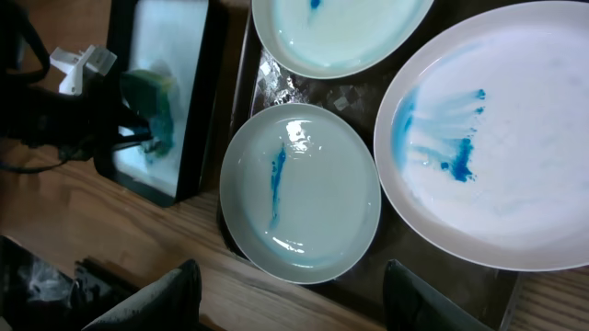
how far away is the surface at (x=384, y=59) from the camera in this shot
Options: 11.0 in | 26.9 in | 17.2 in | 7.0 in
11.0 in
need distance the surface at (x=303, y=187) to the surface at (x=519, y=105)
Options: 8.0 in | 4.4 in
8.0 in
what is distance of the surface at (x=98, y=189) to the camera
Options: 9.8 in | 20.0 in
20.0 in
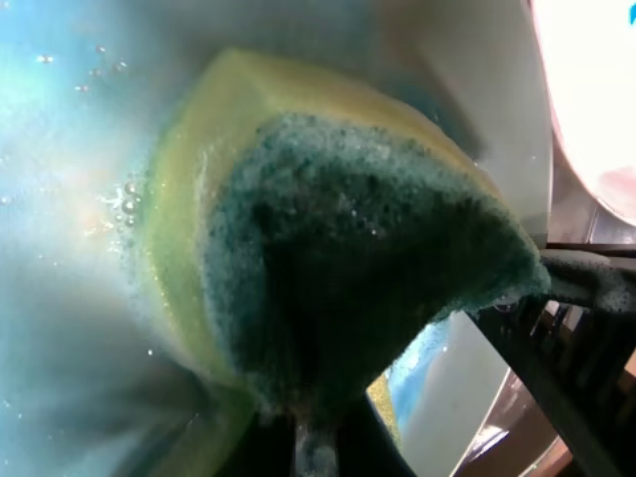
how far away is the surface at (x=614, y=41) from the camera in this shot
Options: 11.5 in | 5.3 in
5.3 in
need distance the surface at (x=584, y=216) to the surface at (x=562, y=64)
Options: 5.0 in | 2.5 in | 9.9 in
2.5 in
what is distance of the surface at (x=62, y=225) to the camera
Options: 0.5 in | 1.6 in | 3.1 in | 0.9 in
3.1 in
